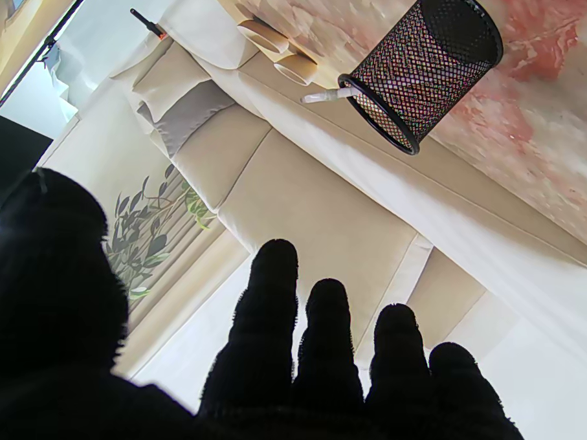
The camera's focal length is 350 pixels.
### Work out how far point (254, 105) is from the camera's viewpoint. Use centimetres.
79.3 centimetres

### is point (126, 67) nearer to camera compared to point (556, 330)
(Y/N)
N

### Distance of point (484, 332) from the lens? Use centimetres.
44.5 centimetres

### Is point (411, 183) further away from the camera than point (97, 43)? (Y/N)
N

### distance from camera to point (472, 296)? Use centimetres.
46.9 centimetres

